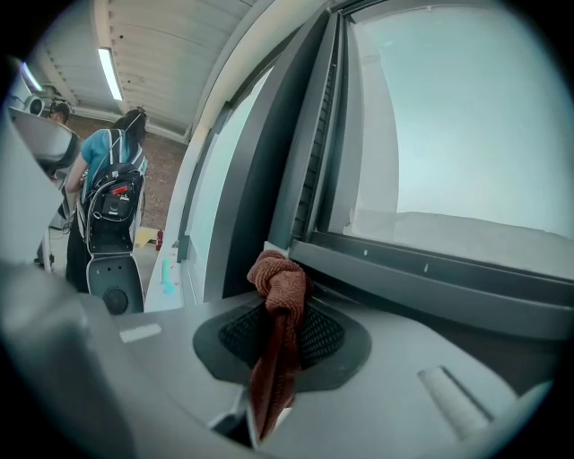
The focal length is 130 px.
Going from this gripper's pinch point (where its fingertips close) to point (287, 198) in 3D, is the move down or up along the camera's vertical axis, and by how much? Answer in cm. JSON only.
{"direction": "up", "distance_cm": 7.5}

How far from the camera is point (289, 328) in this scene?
0.074 m

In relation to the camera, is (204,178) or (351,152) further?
(204,178)

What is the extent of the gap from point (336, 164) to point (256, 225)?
0.095 m

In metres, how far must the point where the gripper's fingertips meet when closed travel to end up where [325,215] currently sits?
0.075

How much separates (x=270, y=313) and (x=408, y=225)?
0.144 meters

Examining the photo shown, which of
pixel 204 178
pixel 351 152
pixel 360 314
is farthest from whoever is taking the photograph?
pixel 204 178

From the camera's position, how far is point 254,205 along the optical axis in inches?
4.65

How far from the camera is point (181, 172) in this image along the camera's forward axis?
199.1cm

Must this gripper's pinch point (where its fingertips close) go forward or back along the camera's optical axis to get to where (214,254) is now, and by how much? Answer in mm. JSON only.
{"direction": "forward", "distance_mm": 35}

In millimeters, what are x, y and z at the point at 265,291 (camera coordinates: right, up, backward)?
(-15, -46, -89)

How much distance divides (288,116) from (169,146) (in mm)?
3833

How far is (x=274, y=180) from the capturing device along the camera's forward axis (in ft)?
0.406

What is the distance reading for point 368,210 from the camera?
0.140 meters

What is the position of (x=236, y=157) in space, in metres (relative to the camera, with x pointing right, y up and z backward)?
(-0.062, 0.082, -0.149)

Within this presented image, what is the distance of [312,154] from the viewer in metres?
0.108

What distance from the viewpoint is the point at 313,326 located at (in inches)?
2.77

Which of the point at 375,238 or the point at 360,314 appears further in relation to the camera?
the point at 375,238

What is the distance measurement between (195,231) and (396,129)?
1422mm

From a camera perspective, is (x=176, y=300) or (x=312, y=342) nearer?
(x=312, y=342)

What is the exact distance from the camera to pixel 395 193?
0.394ft

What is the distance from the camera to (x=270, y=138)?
11.7 centimetres

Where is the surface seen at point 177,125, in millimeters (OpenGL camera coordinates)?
(-2451, 2209, -2097)

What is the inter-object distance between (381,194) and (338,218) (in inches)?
2.38

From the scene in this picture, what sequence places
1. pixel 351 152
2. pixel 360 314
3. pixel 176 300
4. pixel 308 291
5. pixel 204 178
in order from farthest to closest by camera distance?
pixel 204 178 > pixel 176 300 > pixel 351 152 > pixel 308 291 > pixel 360 314

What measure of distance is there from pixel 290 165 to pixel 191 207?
1672mm

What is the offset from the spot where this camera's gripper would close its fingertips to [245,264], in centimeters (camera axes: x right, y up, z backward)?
(-3.2, 1.7, -1.3)
